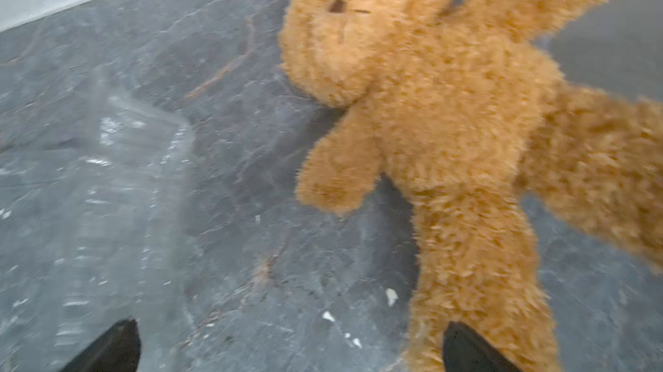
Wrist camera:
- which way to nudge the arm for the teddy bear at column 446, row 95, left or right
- Right for the teddy bear at column 446, row 95.
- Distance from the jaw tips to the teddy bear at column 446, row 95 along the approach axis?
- Something like 12.2 cm.
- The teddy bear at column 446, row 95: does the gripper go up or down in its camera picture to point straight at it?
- Needs to go up.
